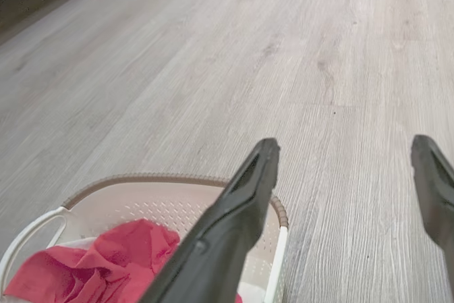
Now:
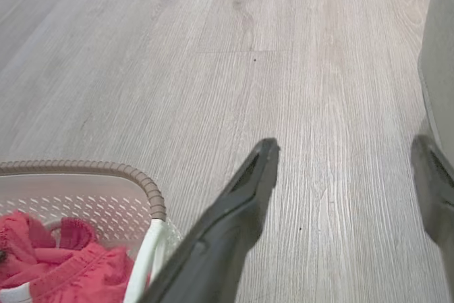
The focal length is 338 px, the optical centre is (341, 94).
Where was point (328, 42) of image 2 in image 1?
[395, 105]
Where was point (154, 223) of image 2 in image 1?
[282, 230]
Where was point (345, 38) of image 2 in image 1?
[410, 103]
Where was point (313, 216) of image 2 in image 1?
[379, 250]
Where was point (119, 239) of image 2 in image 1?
hidden
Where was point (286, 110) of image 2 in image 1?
[359, 158]
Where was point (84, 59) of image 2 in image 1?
[200, 98]
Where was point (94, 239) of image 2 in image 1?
hidden
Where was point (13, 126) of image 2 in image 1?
[145, 144]
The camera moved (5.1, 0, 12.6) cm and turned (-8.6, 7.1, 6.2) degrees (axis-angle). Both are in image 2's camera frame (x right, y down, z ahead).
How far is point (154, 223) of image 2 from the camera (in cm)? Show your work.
Match in image 1: (282, 230)
Lens distortion: small
Corrected for the turn = (282, 230) rotated by (8.6, -7.1, -6.2) degrees = (254, 184)
Disparity in x = 254 - 154 = 100 px
Pixels from centre = 254 - 341 = -87 px
Depth = (focal length * move right - pixels from centre * move ahead) / disparity = (338 * 5.1 - (-87) * 12.6) / 100 = (1723.8 - (-1096.2)) / 100 = 2820 / 100 = 28.2 cm
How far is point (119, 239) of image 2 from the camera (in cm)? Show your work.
Match in image 1: hidden, so can't triangulate
Depth by eye ≈ 36.4 cm
